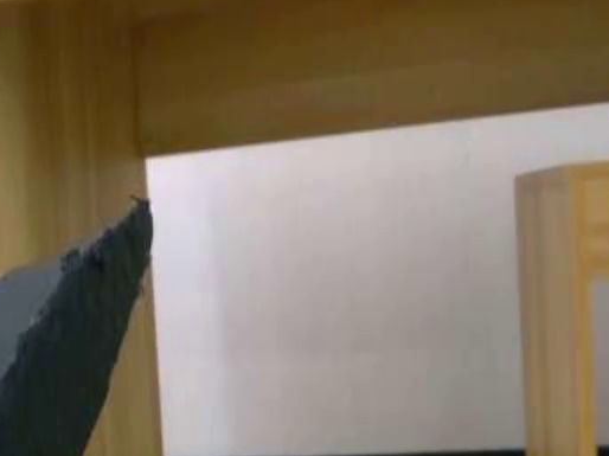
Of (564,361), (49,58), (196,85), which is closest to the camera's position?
(564,361)

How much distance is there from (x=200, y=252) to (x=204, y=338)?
0.465 ft

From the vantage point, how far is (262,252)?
1253mm

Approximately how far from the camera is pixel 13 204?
696 millimetres

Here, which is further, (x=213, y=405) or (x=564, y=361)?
(x=213, y=405)

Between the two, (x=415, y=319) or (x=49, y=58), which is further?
(x=415, y=319)

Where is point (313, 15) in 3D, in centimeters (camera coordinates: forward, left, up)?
(91.2, -1.5, 25.4)

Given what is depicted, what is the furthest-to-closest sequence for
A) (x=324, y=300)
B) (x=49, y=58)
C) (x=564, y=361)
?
1. (x=324, y=300)
2. (x=49, y=58)
3. (x=564, y=361)

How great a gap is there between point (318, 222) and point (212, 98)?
1.172ft

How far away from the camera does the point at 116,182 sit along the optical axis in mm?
919

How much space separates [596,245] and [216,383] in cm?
90.3

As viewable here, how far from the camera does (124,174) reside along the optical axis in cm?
94.4

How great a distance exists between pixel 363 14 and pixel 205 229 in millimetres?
558

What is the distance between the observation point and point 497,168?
114.3cm

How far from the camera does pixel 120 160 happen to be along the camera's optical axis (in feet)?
3.062

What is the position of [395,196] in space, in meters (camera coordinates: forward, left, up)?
(1.190, -0.191, 0.050)

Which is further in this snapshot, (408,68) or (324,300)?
(324,300)

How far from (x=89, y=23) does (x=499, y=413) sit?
0.918 meters

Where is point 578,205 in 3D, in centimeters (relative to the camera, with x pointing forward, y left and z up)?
(55.2, -27.4, 1.7)

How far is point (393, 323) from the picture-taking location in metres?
1.187

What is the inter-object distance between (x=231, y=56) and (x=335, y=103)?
0.184 m

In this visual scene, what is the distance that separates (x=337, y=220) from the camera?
1218 mm

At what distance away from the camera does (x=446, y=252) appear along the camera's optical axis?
116.6 centimetres
